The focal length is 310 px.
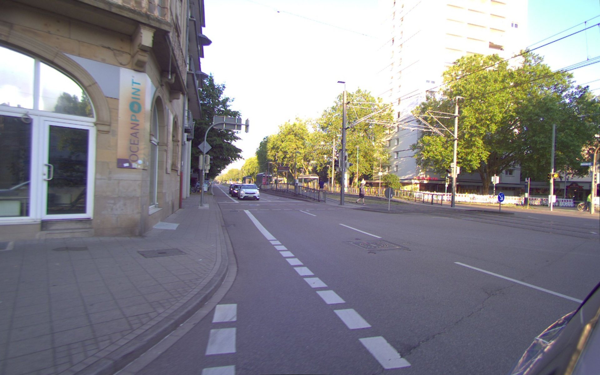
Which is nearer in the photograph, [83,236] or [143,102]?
[83,236]

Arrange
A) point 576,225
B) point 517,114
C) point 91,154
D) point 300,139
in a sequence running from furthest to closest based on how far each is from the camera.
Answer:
point 300,139 > point 517,114 > point 576,225 > point 91,154

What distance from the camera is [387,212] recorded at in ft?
54.6

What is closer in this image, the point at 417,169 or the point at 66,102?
the point at 66,102

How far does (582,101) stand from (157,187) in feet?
171

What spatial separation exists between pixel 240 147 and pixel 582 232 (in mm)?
34247

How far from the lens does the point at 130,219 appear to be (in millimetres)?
7274

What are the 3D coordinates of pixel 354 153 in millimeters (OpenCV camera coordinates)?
(11834, -5913, 62894)

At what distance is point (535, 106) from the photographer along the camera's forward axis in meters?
37.6

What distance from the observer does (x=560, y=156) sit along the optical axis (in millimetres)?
39365

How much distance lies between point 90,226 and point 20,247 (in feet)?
4.78

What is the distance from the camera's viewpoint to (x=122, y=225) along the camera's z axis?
7.18 meters

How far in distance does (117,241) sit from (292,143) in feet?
229

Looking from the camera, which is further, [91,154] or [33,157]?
[91,154]

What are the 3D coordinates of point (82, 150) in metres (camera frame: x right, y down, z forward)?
(-4.72, -0.71, 6.87)

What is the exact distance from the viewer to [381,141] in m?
71.8

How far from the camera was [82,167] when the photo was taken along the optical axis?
22.6ft

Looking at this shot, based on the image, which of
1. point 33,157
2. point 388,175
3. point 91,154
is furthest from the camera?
point 388,175

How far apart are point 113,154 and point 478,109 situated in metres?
43.2

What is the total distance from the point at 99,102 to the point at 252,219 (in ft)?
24.7

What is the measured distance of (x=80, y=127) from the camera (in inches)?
269

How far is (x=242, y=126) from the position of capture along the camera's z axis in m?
19.9

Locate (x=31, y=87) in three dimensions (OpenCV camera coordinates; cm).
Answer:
(-536, -189, 629)
